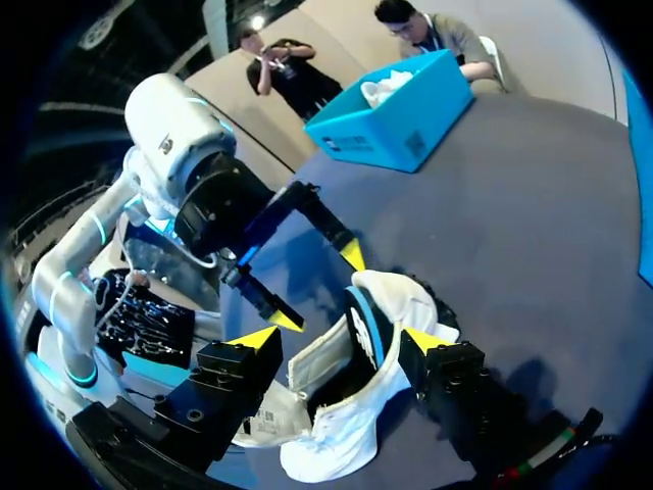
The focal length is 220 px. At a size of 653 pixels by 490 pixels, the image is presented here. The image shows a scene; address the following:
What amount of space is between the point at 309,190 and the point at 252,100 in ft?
6.158

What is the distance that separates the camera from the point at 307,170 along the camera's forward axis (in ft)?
2.414

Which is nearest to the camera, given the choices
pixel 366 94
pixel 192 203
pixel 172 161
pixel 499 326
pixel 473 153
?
pixel 192 203

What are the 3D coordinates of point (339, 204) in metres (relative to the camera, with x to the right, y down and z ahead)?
(-0.004, -0.104, 0.472)

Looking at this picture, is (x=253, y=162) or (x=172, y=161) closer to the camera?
(x=172, y=161)

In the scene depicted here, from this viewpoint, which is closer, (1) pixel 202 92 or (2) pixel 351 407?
(2) pixel 351 407

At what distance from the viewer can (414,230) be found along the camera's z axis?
30.0 centimetres

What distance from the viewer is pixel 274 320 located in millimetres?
210

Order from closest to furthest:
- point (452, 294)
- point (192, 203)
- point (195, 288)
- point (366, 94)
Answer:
point (192, 203) → point (452, 294) → point (366, 94) → point (195, 288)

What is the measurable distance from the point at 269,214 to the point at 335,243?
6.4 centimetres

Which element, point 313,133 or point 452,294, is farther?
point 313,133

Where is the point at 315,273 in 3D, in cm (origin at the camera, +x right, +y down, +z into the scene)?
(-4.8, 4.1, 40.2)

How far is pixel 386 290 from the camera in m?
0.150

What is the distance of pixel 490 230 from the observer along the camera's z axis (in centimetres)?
21.8

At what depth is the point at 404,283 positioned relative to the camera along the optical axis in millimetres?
162

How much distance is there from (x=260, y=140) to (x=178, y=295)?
199.2 centimetres

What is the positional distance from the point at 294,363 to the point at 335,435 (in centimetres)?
7.7

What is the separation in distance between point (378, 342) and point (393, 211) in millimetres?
251

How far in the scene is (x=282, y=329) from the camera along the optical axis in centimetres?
38.5

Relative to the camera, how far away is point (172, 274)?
1891 mm

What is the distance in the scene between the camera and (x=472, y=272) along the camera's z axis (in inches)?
8.37

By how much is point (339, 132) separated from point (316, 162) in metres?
0.318

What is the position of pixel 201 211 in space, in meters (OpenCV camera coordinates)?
(-0.090, -0.025, 0.116)
